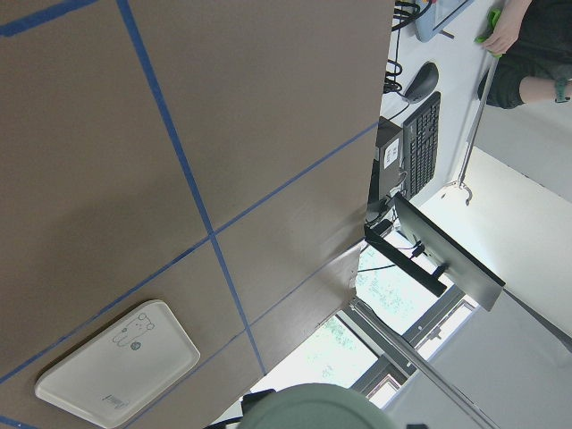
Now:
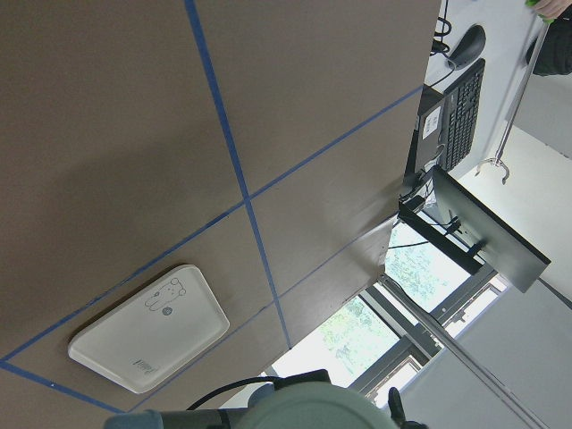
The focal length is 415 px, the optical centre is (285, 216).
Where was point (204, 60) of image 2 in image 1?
[162, 113]
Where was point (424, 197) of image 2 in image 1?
[391, 221]
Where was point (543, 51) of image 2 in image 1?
[493, 84]
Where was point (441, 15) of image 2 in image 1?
[392, 58]
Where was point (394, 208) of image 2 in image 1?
[360, 234]
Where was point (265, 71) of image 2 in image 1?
[223, 118]
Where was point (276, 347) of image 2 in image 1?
[250, 374]
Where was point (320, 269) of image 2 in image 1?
[290, 296]
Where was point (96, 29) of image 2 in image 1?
[58, 92]
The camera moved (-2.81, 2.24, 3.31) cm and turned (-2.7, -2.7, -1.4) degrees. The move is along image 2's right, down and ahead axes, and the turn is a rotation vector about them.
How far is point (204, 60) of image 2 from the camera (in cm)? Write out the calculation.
In image 1: (162, 113)
Lens distortion: small
With the camera's turn undone = (162, 113) rotated by (2.7, 2.7, 1.4) degrees = (184, 91)
Parallax in y = 91 − 60 = 31 px
Pixels from centre = 91 − 216 = -125 px
Depth = (focal length × move down − pixels from centre × move ahead) / parallax = (415 × 2.24 − (-125) × 3.31) / 31 = (929.6 − (-413.75)) / 31 = 1343.35 / 31 = 43.3 cm
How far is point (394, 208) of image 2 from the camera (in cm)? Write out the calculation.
In image 1: (360, 234)
Lens distortion: small
With the camera's turn undone = (360, 234) rotated by (2.7, 2.7, 1.4) degrees = (380, 217)
Parallax in x = 380 − 394 = -14 px
Pixels from centre = 380 − 285 = 95 px
Depth = (focal length × move right − pixels from centre × move ahead) / parallax = (415 × (-2.81) − 95 × 3.31) / (-14) = (-1166.15 − 314.45) / (-14) = -1480.6 / (-14) = 105.8 cm
